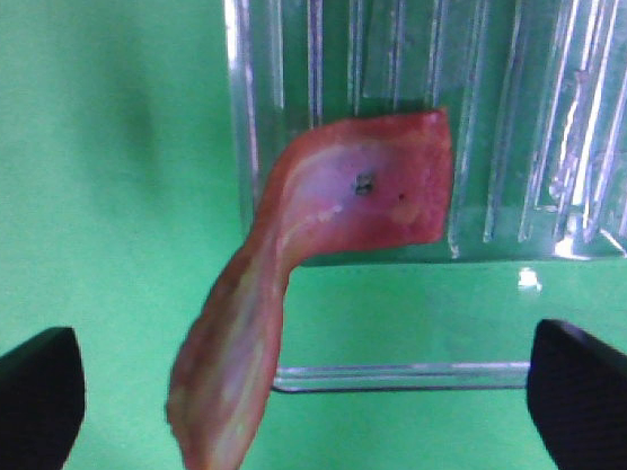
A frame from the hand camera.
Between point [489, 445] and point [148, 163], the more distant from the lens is point [489, 445].
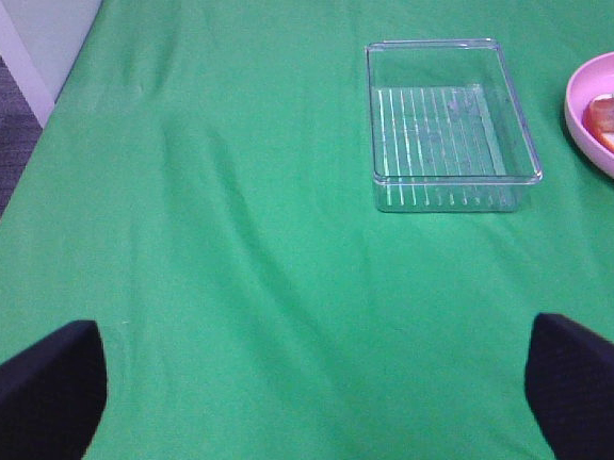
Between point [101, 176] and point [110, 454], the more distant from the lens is point [101, 176].
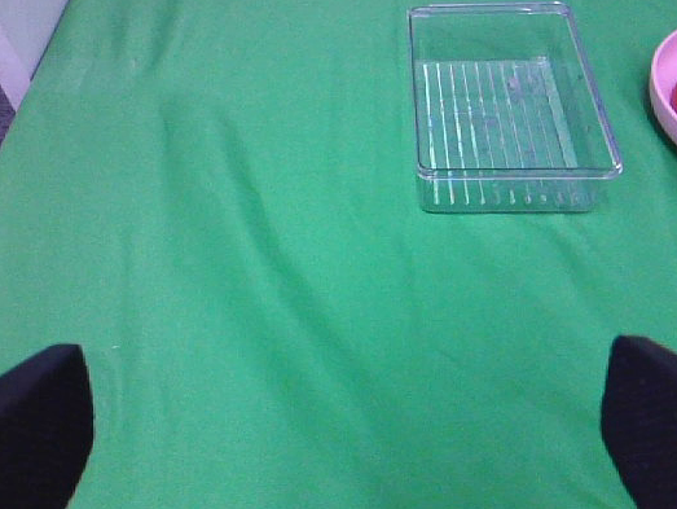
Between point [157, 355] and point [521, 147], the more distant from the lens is point [521, 147].
